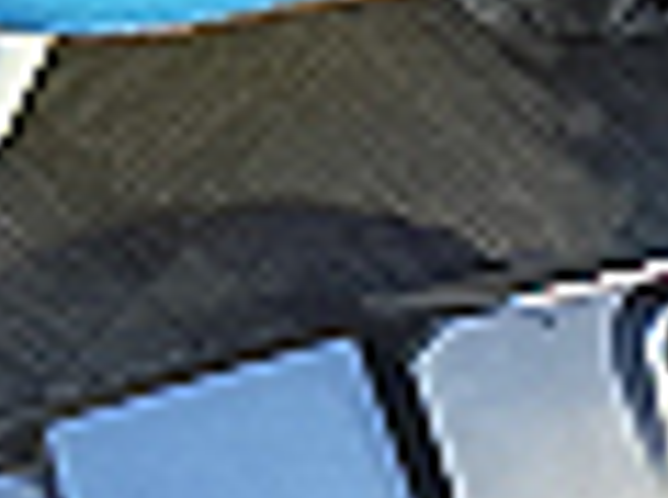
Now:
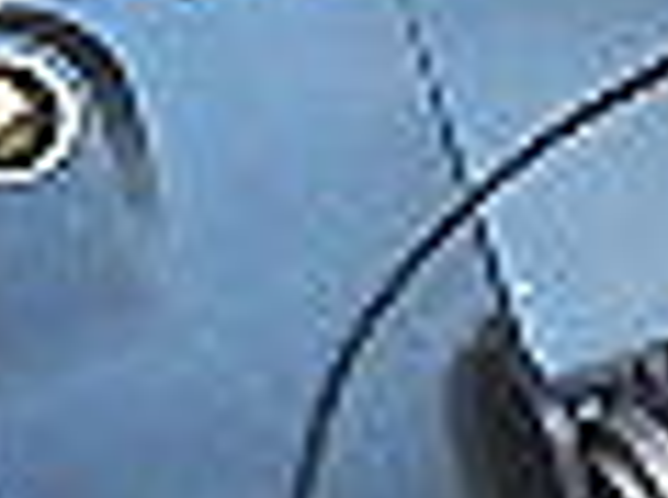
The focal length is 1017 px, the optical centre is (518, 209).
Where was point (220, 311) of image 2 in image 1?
out of view
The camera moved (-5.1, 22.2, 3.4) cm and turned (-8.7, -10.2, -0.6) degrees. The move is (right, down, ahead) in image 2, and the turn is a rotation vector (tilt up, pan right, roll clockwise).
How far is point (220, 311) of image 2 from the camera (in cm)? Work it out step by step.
In image 1: out of view, so can't triangulate
Depth ≈ 41.5 cm
